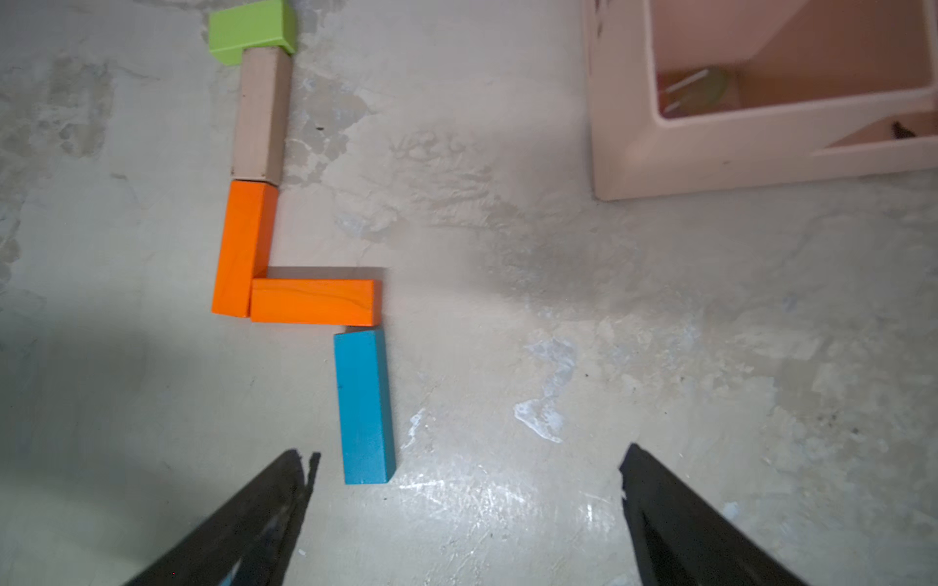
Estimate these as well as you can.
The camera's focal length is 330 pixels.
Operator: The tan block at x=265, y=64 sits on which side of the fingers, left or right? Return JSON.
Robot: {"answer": "left"}
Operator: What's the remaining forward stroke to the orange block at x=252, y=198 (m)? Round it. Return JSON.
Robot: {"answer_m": 0.17}
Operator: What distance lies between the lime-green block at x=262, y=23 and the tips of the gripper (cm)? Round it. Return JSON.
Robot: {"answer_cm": 31}
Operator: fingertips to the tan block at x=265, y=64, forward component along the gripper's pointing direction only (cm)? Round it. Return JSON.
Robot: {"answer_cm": 22}
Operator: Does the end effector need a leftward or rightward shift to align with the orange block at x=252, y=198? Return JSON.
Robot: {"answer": "left"}
